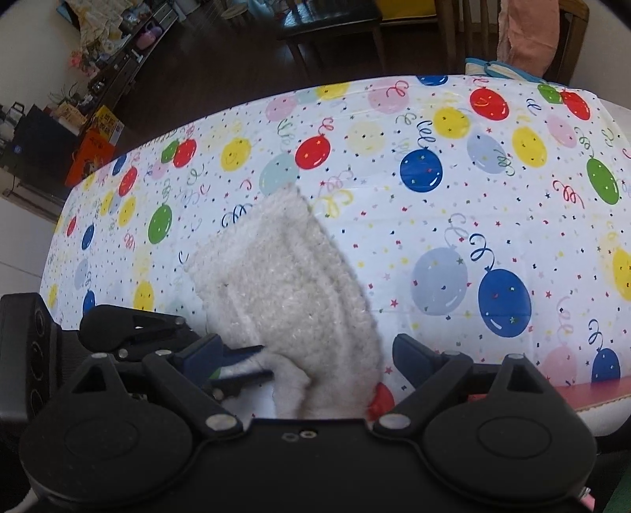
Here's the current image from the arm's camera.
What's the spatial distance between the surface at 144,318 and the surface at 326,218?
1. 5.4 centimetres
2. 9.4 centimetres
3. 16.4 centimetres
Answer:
3
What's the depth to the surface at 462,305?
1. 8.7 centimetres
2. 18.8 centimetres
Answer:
2
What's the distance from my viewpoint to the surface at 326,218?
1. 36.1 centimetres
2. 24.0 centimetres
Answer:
2
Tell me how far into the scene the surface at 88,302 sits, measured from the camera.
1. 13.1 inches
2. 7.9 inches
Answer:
1
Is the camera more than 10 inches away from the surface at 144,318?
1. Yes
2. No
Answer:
2
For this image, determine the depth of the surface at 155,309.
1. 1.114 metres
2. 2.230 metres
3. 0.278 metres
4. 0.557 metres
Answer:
3
